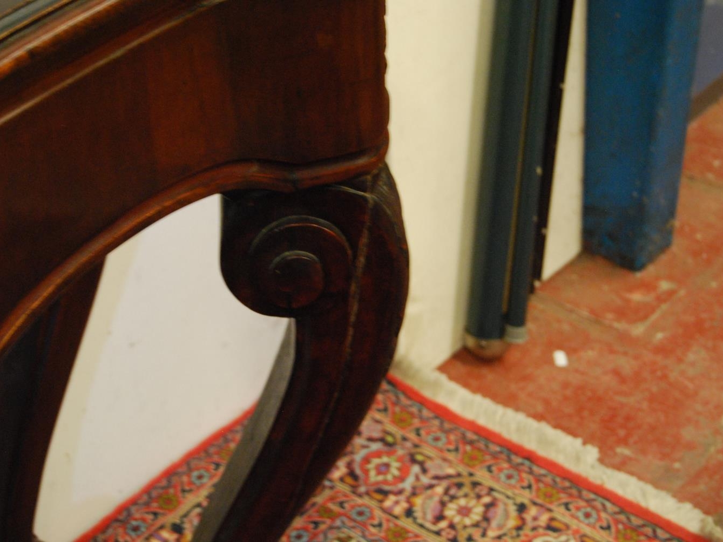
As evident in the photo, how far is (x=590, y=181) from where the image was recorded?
1.93 metres

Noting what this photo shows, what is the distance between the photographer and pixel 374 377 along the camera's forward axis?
62 centimetres

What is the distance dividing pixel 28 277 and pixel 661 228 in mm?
1749

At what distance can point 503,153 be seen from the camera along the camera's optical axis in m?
1.51

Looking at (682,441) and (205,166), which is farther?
(682,441)

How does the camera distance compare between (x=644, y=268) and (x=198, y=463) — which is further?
(x=644, y=268)

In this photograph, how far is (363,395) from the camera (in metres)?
0.63

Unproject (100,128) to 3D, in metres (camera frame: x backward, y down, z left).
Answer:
(-0.42, -0.07, 0.13)

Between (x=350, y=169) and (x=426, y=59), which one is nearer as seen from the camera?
(x=350, y=169)

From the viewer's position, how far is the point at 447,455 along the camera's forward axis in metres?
1.44

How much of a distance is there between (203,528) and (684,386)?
1.19m

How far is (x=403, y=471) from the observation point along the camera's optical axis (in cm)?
140

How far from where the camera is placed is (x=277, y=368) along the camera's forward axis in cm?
67

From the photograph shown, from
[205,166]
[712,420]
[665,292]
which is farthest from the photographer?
[665,292]

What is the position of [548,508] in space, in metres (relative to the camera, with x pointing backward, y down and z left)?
(-1.33, 0.36, -0.28)

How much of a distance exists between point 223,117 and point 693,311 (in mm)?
1584

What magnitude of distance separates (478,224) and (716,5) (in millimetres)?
1330

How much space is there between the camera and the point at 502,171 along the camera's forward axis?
5.00 feet

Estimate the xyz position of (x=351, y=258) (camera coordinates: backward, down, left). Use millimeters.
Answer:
(-553, -8, 7)

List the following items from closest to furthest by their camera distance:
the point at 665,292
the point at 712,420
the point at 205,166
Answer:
the point at 205,166, the point at 712,420, the point at 665,292

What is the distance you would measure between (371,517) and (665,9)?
3.53ft

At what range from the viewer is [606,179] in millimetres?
1895

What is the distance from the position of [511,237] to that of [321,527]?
641mm
